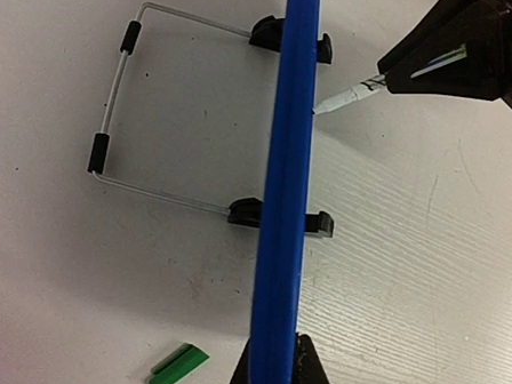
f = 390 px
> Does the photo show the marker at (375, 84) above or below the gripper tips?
The marker at (375, 84) appears above the gripper tips in the photo.
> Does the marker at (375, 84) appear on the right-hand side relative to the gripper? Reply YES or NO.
YES.
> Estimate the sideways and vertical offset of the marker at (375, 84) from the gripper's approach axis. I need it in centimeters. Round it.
You'd move 6 centimeters to the right and 2 centimeters up.
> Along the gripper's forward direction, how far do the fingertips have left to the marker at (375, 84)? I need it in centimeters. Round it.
It's 17 centimeters.
